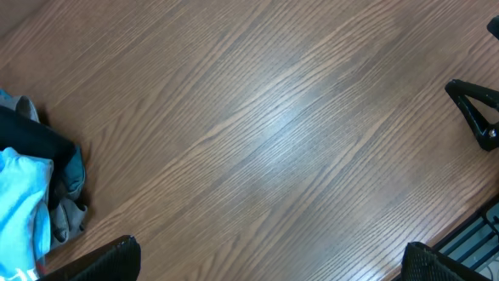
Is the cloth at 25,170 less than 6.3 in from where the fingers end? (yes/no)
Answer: no
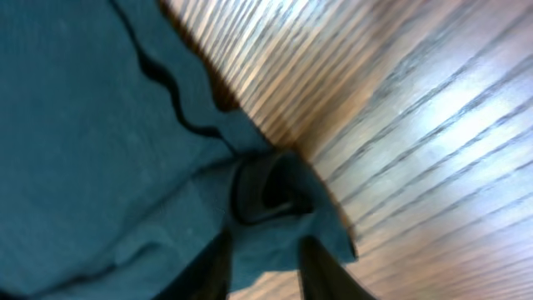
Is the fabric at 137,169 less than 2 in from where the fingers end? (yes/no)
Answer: no
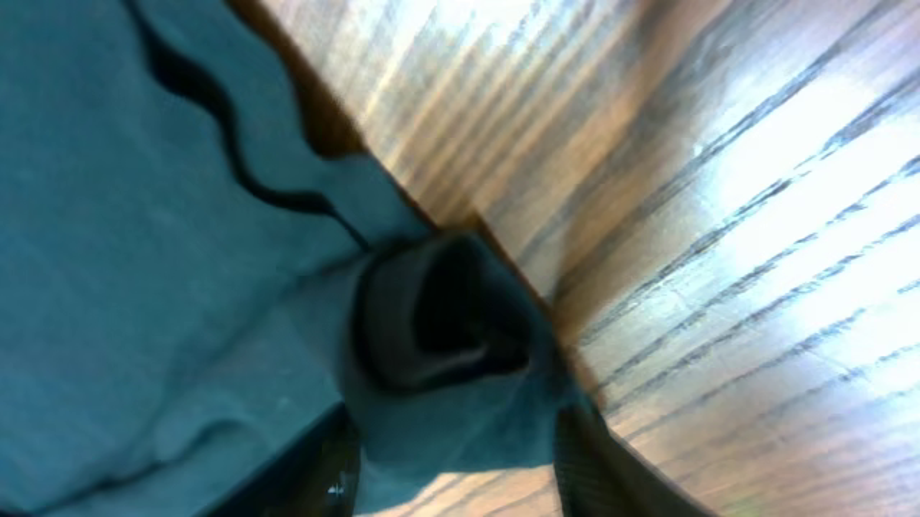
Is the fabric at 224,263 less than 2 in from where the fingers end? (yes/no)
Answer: no
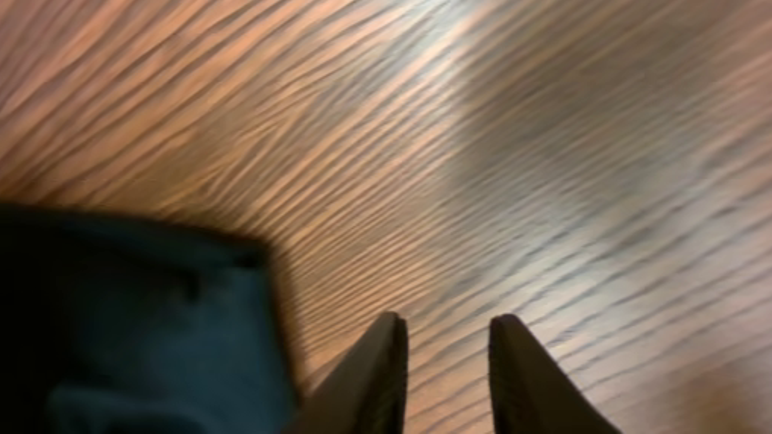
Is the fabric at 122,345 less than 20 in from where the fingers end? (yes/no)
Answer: yes
